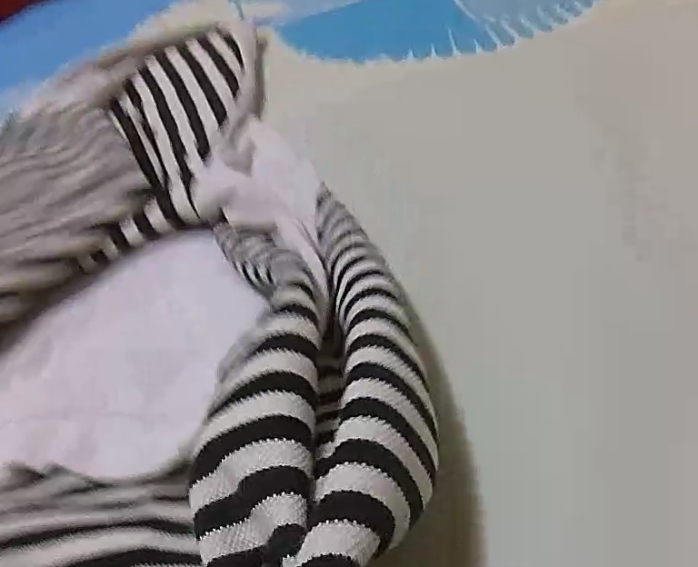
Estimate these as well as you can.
Q: depth from camera for pixel (26, 89)
A rough figure will do. Say it as you would aloud.
A: fifty-nine centimetres
Q: depth from camera for pixel (76, 290)
A rough figure will do. Say it as you would aloud.
A: thirty-two centimetres
Q: depth from camera for pixel (542, 55)
A rough figure will do. Say it as you would aloud.
A: thirty-nine centimetres
Q: depth from camera for pixel (208, 258)
A rough figure will do. Say it as you would aloud.
A: thirty-one centimetres
Q: depth from camera for pixel (618, 240)
A rough figure will do. Say it as you would aloud.
A: twenty-seven centimetres
Q: depth from camera for pixel (110, 223)
A rough figure will do. Say it as you would aloud.
A: thirty-three centimetres
Q: What is the direct line distance between pixel (26, 89) and pixel (110, 223)? A rough figure will do. Say it as you would aloud.
A: thirty-five centimetres
Q: Could you estimate how far pixel (155, 338) is from the camera? A rough figure will do. Say it as you would aloud.
A: twenty-nine centimetres
